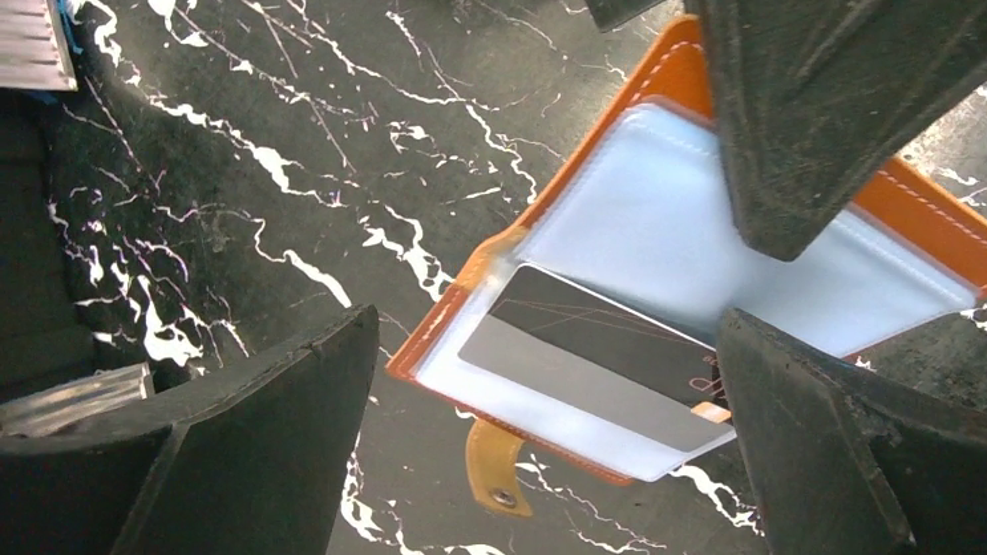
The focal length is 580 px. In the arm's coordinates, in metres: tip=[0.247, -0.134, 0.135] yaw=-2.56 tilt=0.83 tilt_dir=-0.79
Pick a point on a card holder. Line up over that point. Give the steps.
Card holder: at (627, 227)
Spot straight below the gripper: (543, 320)
Gap right in the picture ≈ 0.023 m
Gap up in the picture ≈ 0.024 m
Picture right, in the arm's axes = (cos(yaw), sin(yaw)) = (cos(-2.56), sin(-2.56)) = (-0.836, -0.549)
Picture up, in the arm's axes = (-sin(yaw), cos(yaw)) = (0.549, -0.836)
Move = gap right × picture right + gap up × picture up = 0.023 × (-0.836, -0.549) + 0.024 × (0.549, -0.836) = (-0.006, -0.033) m
Goal = tip + move = (0.247, -0.134) + (-0.006, -0.033) = (0.241, -0.167) m
Distance to move = √((-0.006)² + (-0.033)²) = 0.034 m
Lined up before the move (within 0.02 m)? 0.034 ≥ 0.02, so no
